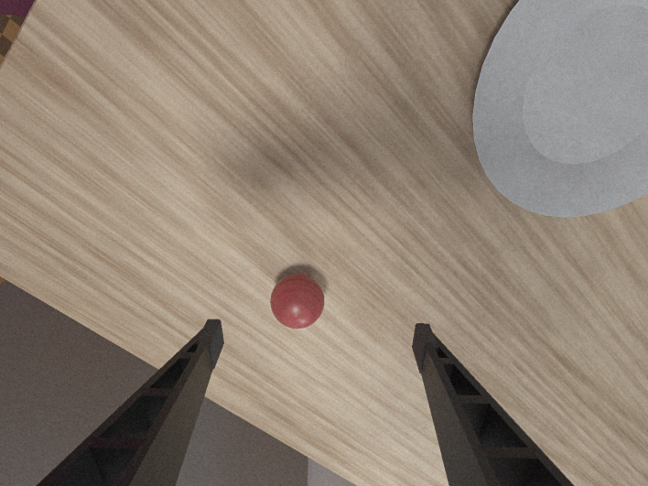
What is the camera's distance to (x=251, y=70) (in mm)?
223

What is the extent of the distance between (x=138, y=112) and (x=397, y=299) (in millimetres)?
242

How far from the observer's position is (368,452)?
1.324 feet

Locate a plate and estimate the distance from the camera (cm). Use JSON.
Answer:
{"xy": [568, 104], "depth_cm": 23.2}

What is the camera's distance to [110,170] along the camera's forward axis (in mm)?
250

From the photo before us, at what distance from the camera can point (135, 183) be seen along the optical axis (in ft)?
0.837

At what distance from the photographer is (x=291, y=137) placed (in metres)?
0.242

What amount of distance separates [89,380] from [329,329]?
0.542m

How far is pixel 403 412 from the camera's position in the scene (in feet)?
1.224

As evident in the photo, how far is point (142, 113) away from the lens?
23.3 centimetres

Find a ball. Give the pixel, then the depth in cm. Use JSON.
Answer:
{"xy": [297, 301], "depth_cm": 25.8}

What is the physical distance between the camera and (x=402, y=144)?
246 mm

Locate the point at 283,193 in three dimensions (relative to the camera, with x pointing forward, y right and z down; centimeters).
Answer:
(26.1, -3.0, -3.6)

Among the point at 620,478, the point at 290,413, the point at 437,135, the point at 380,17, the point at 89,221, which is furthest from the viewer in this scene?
the point at 620,478

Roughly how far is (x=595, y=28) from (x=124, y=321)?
0.406 meters

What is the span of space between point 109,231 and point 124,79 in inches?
4.45

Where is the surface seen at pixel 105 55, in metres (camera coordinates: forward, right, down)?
(0.218, -0.135, -0.116)

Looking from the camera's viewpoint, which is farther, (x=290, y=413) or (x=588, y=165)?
(x=290, y=413)

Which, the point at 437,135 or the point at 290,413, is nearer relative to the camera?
the point at 437,135
